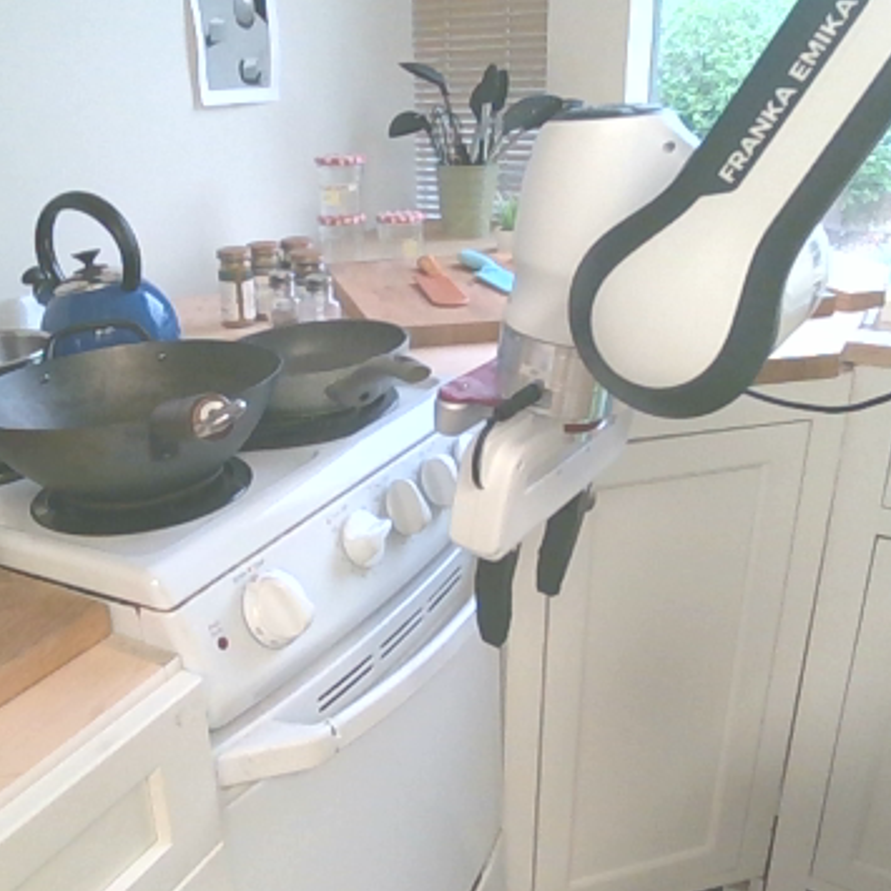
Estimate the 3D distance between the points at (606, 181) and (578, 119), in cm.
3.8
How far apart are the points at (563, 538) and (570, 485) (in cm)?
7.5
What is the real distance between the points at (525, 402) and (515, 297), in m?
0.066
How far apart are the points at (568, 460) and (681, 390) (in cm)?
18.2
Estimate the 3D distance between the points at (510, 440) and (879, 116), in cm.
25.0
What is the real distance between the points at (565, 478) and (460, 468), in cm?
9.8
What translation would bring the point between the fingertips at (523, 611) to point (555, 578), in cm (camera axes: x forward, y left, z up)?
2.1, -2.8, 2.2
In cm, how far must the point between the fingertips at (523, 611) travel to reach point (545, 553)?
4.9
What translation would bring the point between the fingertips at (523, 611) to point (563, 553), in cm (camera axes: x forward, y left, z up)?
1.0, -3.1, 4.1
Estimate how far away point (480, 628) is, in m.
0.692
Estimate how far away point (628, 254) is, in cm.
46.5
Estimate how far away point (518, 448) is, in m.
0.579
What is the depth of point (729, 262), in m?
0.443
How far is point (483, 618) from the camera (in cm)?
68.5
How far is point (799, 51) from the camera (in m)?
0.412
